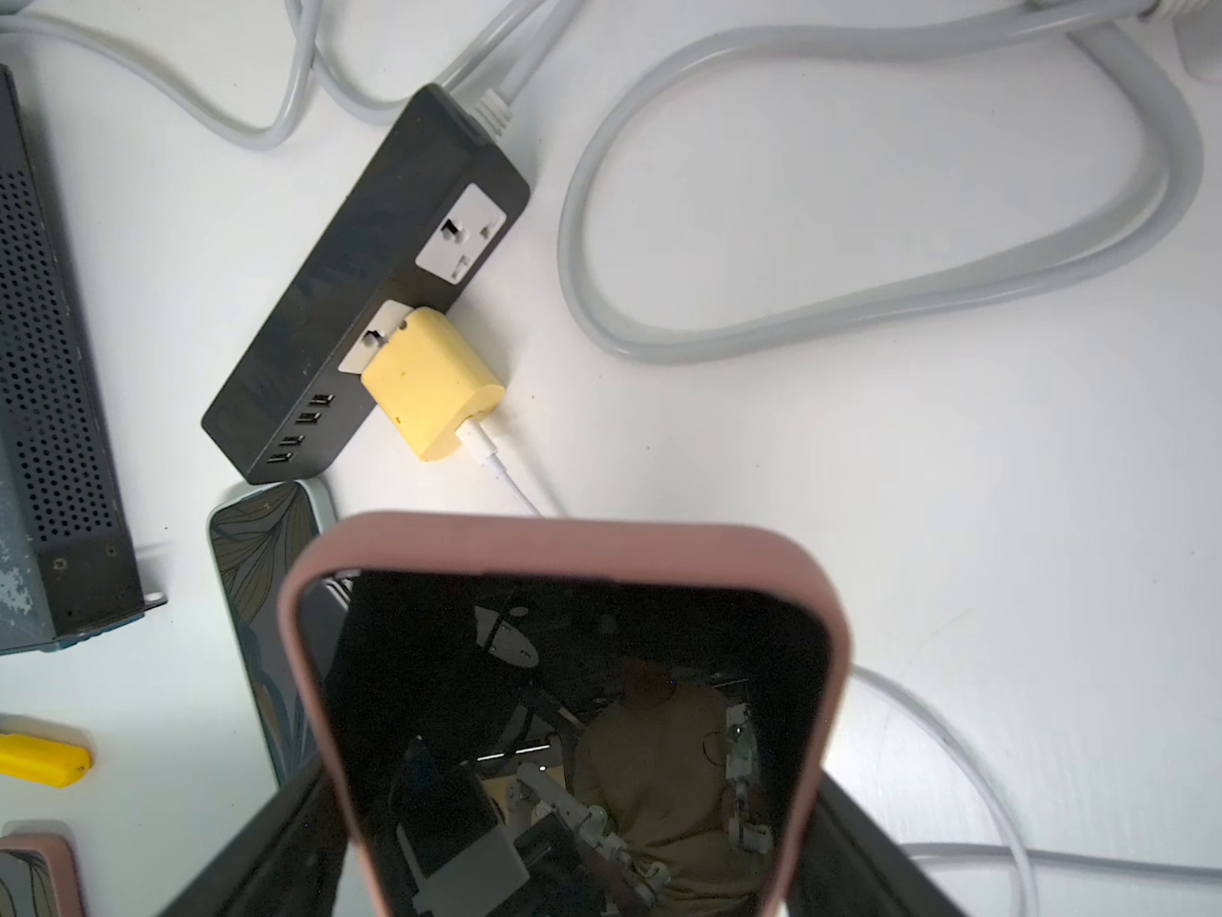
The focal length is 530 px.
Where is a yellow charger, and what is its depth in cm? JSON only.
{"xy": [432, 391], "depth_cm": 20.9}
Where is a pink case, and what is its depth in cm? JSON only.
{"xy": [29, 888], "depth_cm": 32.9}
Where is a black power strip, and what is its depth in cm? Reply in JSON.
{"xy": [352, 287], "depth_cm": 19.3}
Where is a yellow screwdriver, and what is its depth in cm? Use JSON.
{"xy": [17, 754], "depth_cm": 31.9}
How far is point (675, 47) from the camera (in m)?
0.200
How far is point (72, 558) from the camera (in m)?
0.274
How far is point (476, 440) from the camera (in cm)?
21.6
